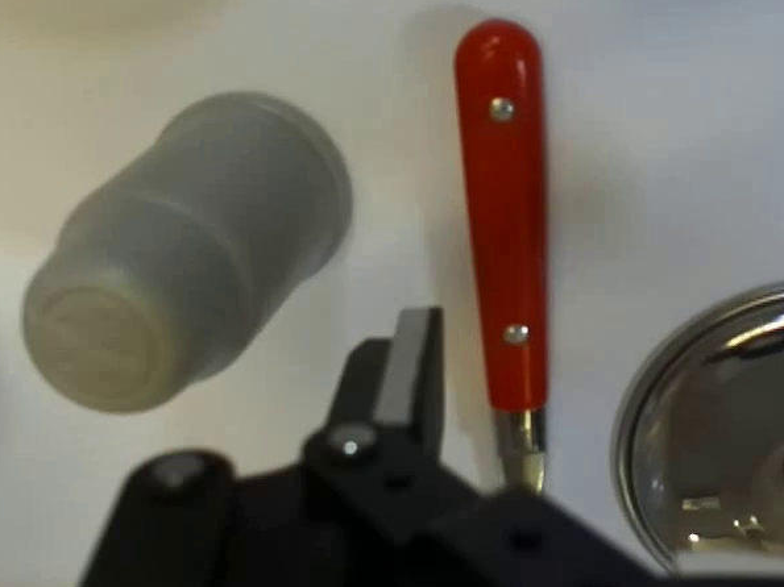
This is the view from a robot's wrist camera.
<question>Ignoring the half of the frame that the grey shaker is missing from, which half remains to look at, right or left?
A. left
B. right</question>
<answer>A</answer>
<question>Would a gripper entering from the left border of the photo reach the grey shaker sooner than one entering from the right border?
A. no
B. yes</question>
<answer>B</answer>
